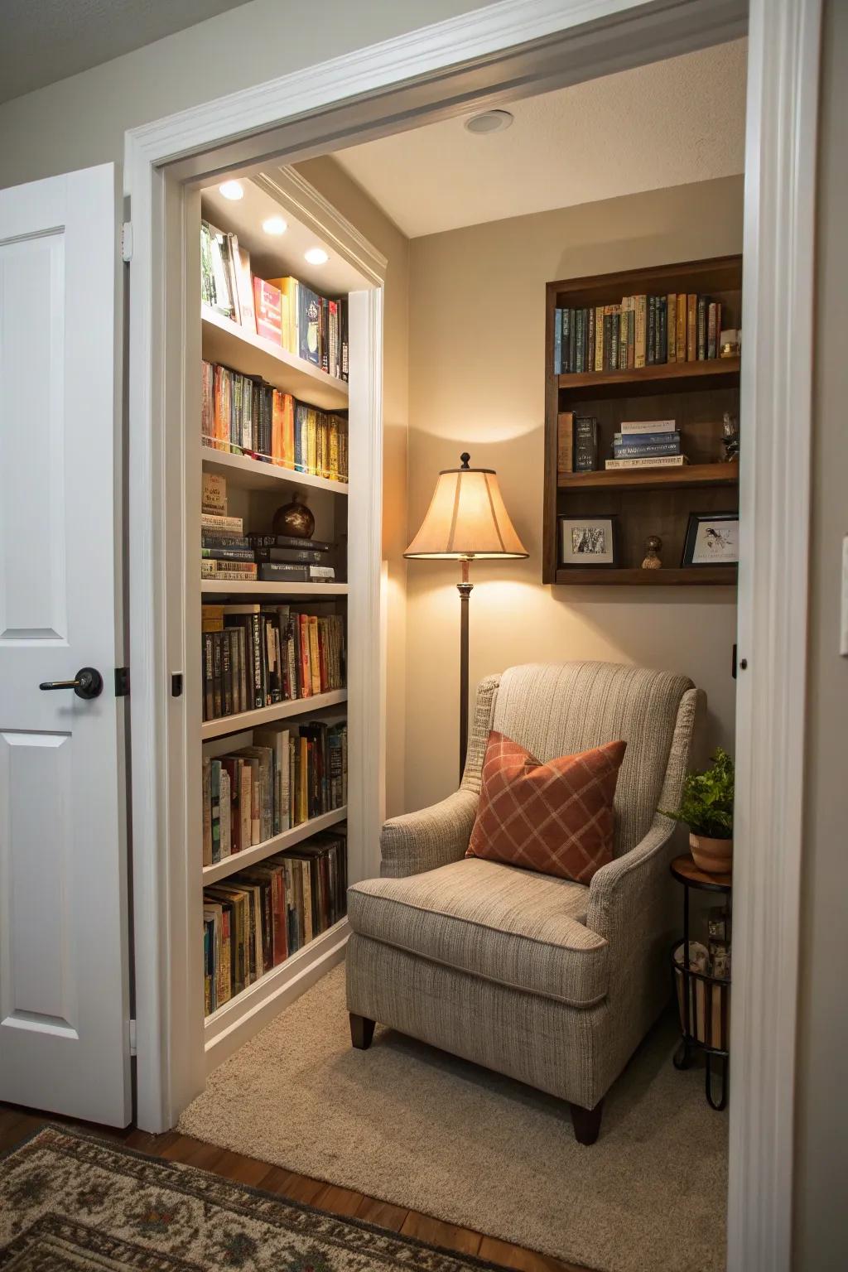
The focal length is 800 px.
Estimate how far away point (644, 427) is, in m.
2.629
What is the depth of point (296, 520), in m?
2.605
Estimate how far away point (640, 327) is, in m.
2.629
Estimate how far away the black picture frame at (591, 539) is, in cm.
278.3
